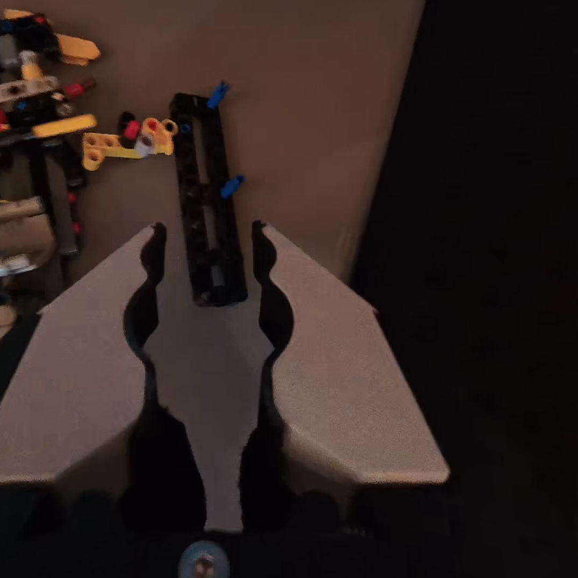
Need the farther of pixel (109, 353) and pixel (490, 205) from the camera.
Pixel (490, 205)
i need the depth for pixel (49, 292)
17.3 cm
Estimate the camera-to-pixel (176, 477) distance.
17.7 cm
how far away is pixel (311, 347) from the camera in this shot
8.9 cm
